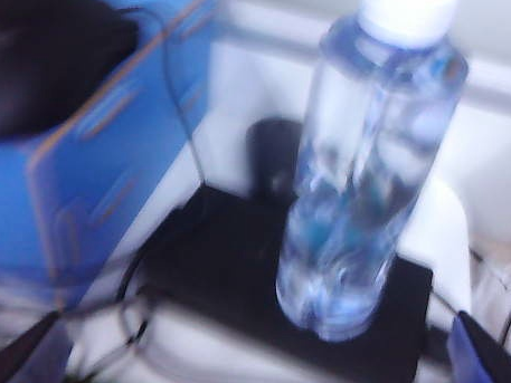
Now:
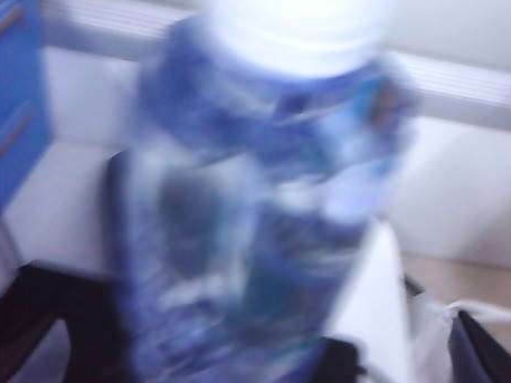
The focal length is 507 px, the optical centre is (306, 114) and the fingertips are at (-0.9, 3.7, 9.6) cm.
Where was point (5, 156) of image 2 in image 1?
[188, 112]
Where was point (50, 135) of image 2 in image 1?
[210, 105]
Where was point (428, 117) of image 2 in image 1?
[502, 114]
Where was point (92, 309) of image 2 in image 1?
[245, 216]
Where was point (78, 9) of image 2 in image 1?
[240, 16]
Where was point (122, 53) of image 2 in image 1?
[268, 48]
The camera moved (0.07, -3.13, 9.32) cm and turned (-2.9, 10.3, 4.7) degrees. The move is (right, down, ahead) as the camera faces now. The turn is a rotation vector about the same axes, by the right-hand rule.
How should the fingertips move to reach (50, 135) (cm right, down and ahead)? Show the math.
In image 1: (210, 105)
Lens distortion: small
With the camera's turn undone = (210, 105) rotated by (2.9, -10.3, -4.7) degrees = (109, 90)
Parallax in x = 109 - 50 = 59 px
Pixels from centre = 109 - 306 = -197 px
Depth = (focal length * move right - pixels from centre * move ahead) / parallax = (507 * 0.07 - (-197) * 9.32) / 59 = (35.49 - (-1836.04)) / 59 = 1871.53 / 59 = 31.7 cm
Right of the camera ~ -15.8 cm
Down from the camera ~ 1.3 cm
Offset = (right, down, depth) - fingertips = (-15.8, 1.3, 31.7) - (-0.9, 3.7, 9.6) = (-14.9, -2.4, 22.1) cm
Between the fingers? no
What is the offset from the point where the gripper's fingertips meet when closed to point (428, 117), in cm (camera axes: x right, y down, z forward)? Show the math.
In image 1: (502, 114)
Lens distortion: small
With the camera's turn undone = (502, 114) rotated by (2.9, -10.3, -4.7) degrees = (402, 77)
Parallax in y = 77 - 117 = -40 px
Pixels from centre = 77 - 114 = -37 px
Depth = (focal length * move down - pixels from centre * move ahead) / parallax = (507 * (-3.13) - (-37) * 9.32) / (-40) = (-1586.91 - (-344.84)) / (-40) = -1242.07 / (-40) = 31.1 cm
Right of the camera = (x - centre x) * depth / focal length = (428 - 306) * 31.1 / 507 = 7.5 cm
Down from the camera = (y - centre y) * depth / focal length = (117 - 114) * 31.1 / 507 = 0.2 cm
Offset = (right, down, depth) - fingertips = (7.5, 0.2, 31.1) - (-0.9, 3.7, 9.6) = (8.4, -3.5, 21.5) cm
Between the fingers? no
